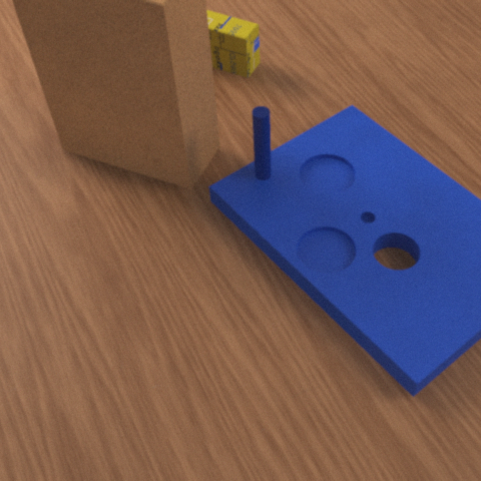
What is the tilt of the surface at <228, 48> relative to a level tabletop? ~90°
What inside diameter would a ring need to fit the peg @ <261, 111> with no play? ~0.4 inches
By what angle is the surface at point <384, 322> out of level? ~0°
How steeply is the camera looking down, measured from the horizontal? ~51°
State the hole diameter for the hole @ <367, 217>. ~0.4 inches
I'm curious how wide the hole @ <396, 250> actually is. ~1.2 inches
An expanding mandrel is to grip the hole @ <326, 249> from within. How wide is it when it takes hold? ~1.4 inches
